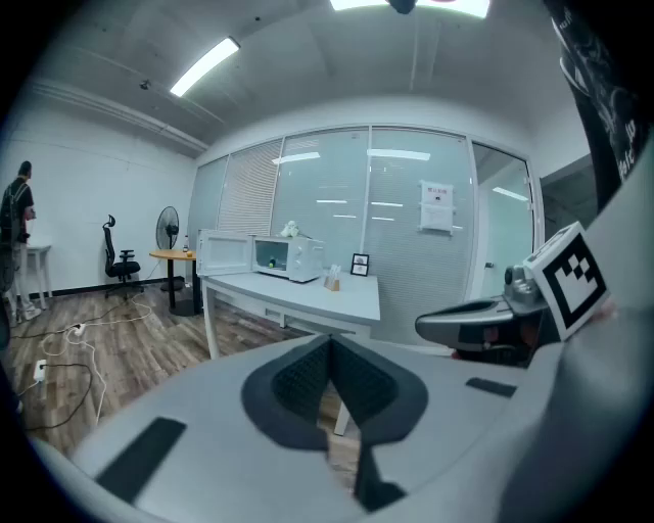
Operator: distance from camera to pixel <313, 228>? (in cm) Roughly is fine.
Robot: 160 cm
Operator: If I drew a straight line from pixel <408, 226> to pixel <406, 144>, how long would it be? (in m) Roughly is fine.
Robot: 0.89 m
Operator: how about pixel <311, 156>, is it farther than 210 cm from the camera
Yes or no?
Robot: no
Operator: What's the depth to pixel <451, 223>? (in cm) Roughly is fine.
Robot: 121 cm
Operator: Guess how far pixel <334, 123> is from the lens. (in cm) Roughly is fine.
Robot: 147 cm
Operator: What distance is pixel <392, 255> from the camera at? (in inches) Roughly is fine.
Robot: 54 in
